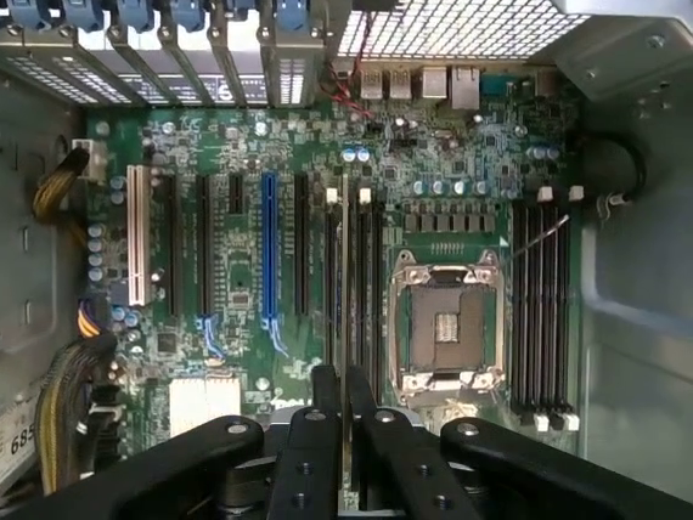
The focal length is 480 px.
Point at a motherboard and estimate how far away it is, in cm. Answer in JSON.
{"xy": [268, 246], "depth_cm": 29.8}
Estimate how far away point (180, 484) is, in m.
0.09
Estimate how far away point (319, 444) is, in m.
0.09
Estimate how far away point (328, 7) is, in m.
0.20
